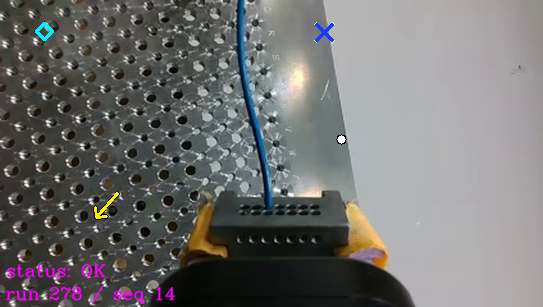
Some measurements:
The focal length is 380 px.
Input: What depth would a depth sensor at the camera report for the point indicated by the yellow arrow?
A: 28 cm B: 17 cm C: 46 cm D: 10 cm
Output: A: 28 cm
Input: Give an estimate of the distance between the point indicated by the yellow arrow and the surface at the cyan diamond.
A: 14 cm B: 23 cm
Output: A: 14 cm
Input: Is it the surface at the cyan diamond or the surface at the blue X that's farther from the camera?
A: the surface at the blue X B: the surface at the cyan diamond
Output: A: the surface at the blue X
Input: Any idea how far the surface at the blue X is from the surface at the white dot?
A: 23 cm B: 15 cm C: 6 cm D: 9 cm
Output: D: 9 cm
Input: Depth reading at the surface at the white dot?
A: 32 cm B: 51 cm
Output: A: 32 cm
